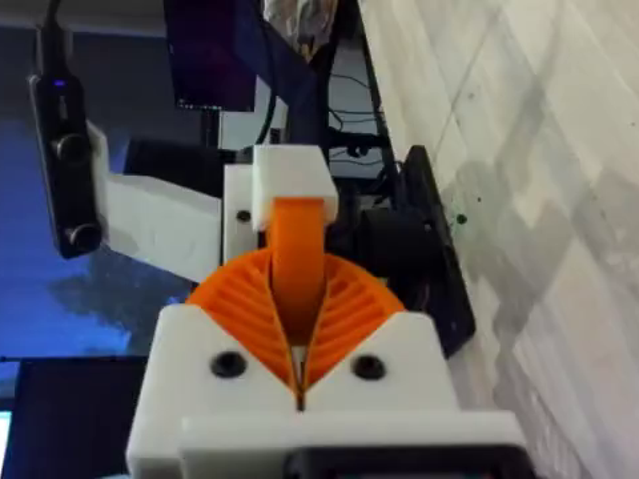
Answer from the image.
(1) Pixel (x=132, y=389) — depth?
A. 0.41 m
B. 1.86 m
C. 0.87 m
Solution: B.
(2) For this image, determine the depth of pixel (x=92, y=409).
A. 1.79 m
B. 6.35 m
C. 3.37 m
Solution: A.
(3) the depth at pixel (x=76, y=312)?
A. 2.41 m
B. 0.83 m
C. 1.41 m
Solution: A.
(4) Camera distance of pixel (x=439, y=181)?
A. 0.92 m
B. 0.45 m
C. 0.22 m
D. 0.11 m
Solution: B.
